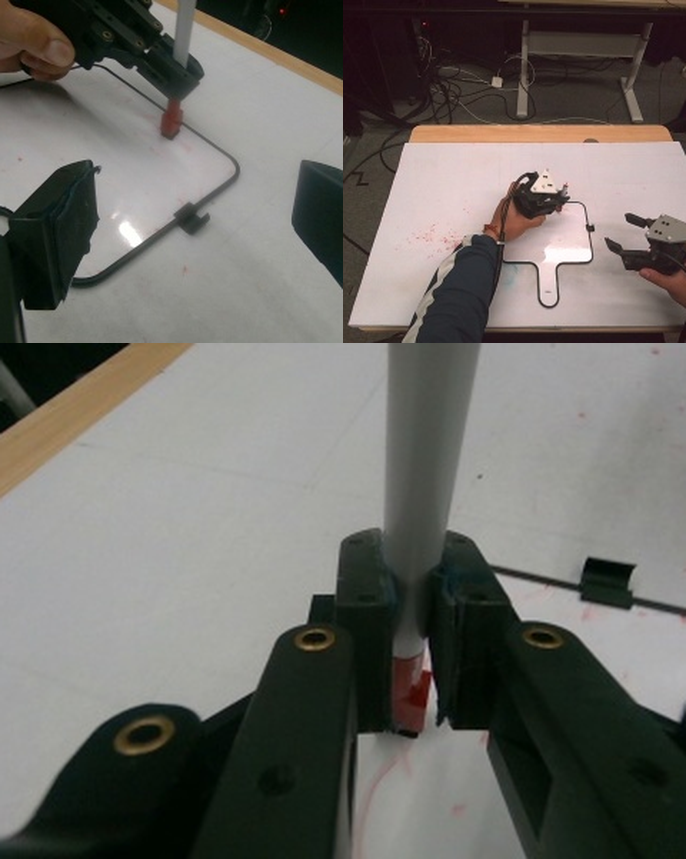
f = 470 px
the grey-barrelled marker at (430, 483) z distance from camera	3.1 inches
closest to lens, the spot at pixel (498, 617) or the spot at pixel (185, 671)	The spot at pixel (498, 617)
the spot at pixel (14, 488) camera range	11.1 inches
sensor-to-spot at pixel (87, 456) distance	10.5 inches
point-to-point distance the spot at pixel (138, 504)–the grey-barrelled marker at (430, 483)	7.6 inches
